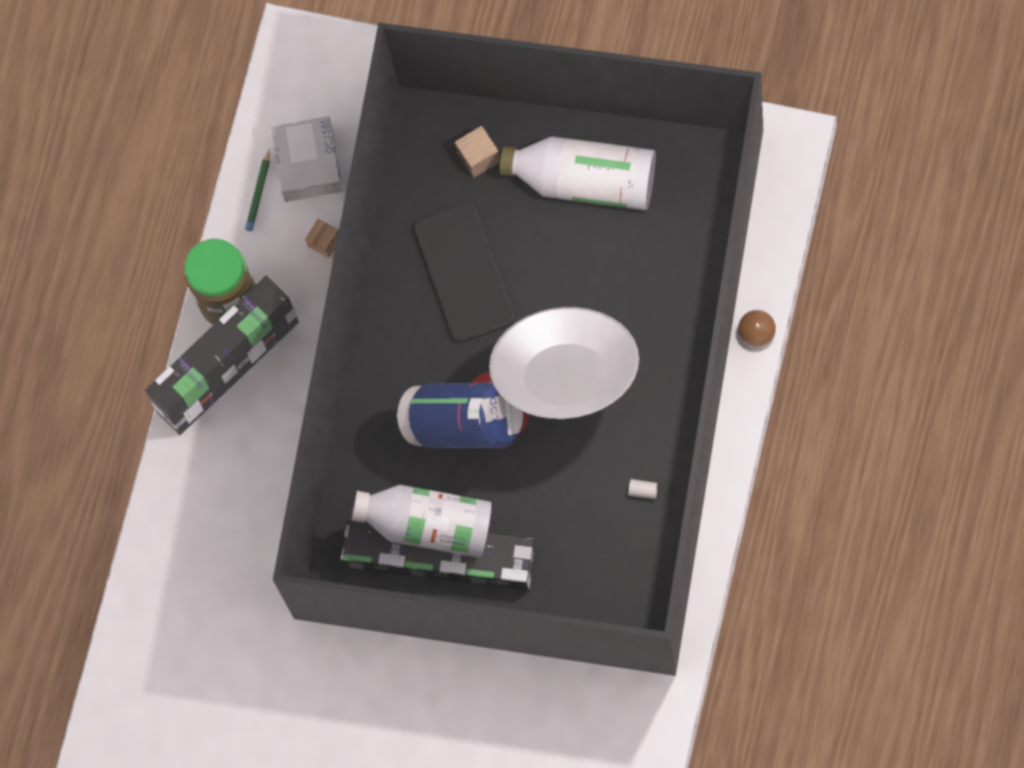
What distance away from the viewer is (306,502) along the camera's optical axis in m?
4.121

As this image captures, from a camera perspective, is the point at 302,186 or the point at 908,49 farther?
the point at 908,49

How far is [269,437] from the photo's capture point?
4.241 m

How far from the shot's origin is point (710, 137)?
169.17 inches

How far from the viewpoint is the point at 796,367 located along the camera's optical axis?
4.877 m

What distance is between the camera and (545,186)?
4.245 m

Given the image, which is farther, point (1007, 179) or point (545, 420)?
point (1007, 179)

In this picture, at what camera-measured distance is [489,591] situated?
164.26 inches

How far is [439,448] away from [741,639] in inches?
27.72

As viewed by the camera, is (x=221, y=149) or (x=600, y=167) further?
(x=221, y=149)

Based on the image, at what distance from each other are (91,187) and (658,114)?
3.251 ft

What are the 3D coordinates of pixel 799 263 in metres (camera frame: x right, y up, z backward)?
(0.302, 0.127, -4.252)

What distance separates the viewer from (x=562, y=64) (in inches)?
165.09

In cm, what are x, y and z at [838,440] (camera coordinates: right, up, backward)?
(39.1, -6.8, -484.7)

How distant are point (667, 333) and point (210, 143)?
97.7cm

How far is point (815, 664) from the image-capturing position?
4.771m

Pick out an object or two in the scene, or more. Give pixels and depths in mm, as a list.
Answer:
- box [307,159]: 4291 mm

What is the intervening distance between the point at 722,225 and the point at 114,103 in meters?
1.071
